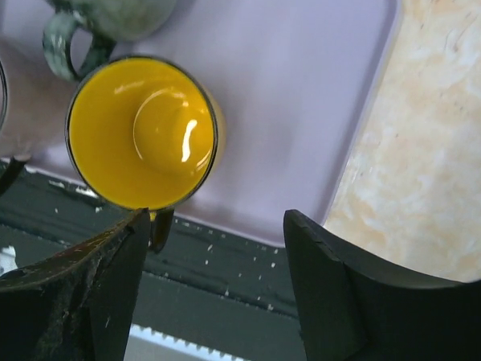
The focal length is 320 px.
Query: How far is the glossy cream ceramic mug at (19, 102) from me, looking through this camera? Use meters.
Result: 0.188 metres.
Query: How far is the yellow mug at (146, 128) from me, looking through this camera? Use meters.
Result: 0.250 metres.
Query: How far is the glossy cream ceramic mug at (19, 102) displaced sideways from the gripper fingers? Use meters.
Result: Left by 0.120 metres.
